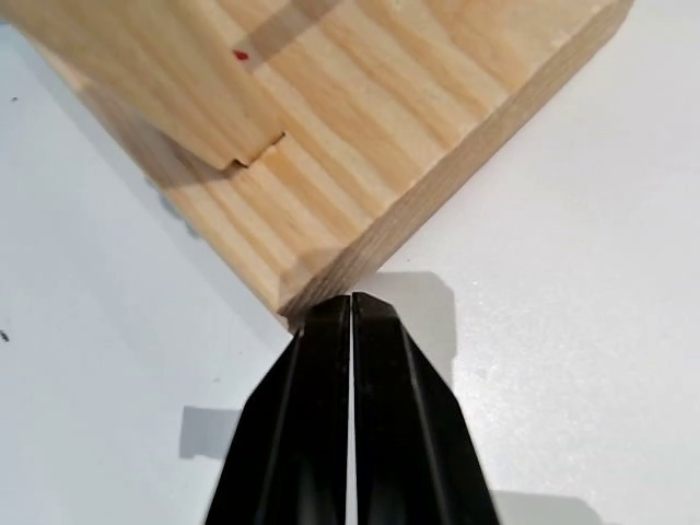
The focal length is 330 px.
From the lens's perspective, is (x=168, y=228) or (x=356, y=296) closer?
(x=356, y=296)

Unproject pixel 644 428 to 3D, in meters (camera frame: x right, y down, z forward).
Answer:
(0.081, 0.040, 0.091)

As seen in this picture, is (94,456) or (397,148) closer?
(397,148)

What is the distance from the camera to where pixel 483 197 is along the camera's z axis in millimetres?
112

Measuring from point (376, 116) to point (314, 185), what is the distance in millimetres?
25

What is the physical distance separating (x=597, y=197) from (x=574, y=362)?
0.171 ft

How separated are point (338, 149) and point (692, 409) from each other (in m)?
0.119

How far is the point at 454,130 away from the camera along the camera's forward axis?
0.085 meters

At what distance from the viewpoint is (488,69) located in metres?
0.086

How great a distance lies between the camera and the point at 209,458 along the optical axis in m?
0.110

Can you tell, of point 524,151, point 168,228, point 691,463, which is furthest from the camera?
point 168,228

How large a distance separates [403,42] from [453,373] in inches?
3.77

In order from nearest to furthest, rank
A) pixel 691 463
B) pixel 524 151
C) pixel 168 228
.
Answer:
pixel 691 463 → pixel 524 151 → pixel 168 228

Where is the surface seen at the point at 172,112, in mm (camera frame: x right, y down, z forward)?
(-36, -35, 68)

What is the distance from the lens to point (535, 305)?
4.04 inches

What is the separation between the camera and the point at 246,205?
3.55 inches

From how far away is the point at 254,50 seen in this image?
0.096 m

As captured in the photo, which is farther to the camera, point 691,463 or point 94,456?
point 94,456

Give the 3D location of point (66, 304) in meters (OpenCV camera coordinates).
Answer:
(-0.115, 0.009, 0.134)

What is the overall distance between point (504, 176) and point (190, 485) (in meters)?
0.146

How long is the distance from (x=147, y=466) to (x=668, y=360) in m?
0.167

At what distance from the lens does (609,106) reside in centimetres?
10.9

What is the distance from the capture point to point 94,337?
0.129m
